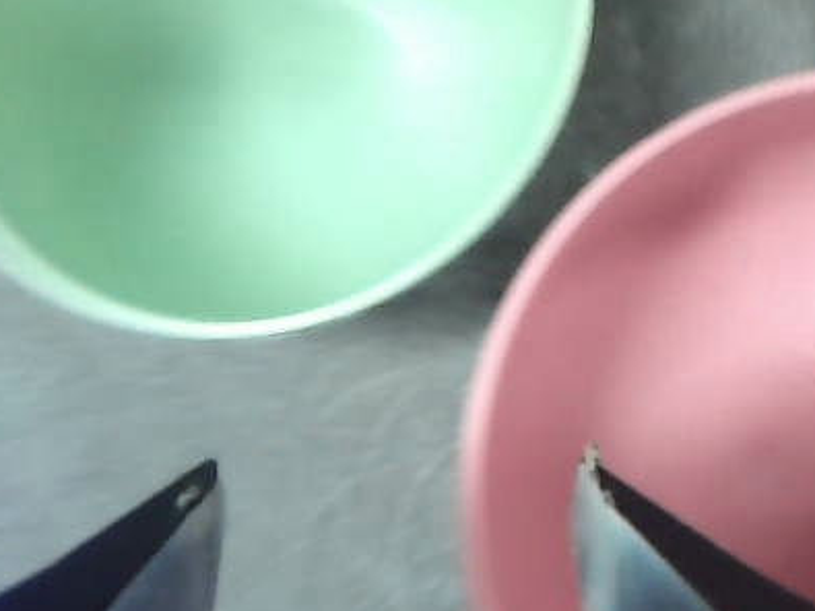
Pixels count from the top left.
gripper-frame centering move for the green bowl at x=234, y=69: 0.05 m to the left / 0.04 m up.
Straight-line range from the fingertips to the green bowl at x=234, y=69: 0.17 m.
